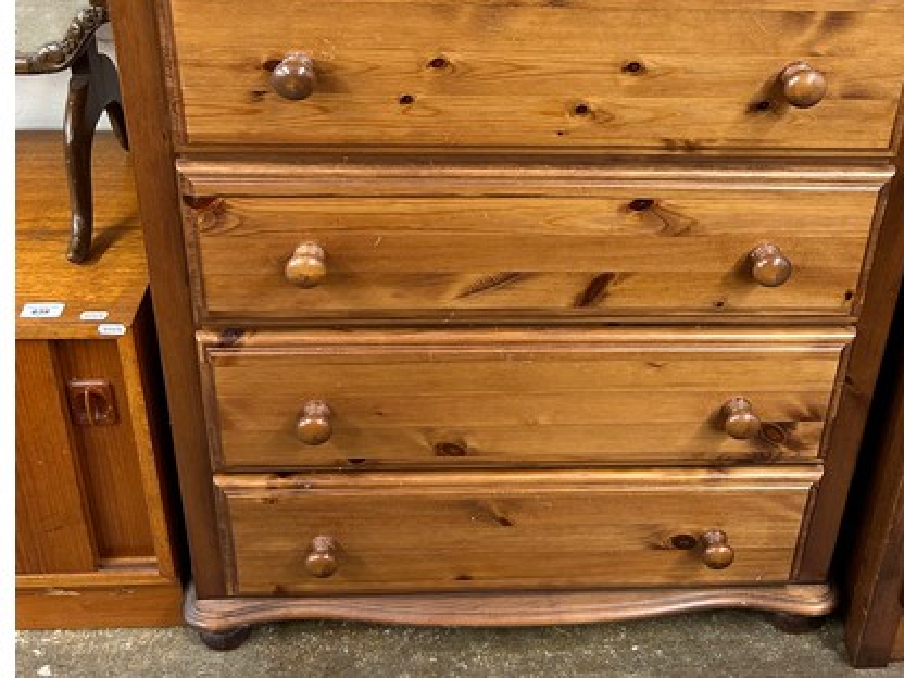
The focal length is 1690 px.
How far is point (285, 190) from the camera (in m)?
1.75
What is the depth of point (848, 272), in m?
1.85
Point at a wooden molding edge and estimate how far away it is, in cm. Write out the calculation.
Pixel: (505, 605)
Endpoints: (185, 618), (831, 598)
Apparent size = √((831 - 185)² + (618 - 598)²) = 646 px
True size ≈ 79.0 cm
Depth = focal length × true size / apparent size = 1690 × 79.0 / 646 = 206.7 cm
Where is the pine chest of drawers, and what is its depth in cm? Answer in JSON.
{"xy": [524, 88], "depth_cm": 171.8}
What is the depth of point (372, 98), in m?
1.72
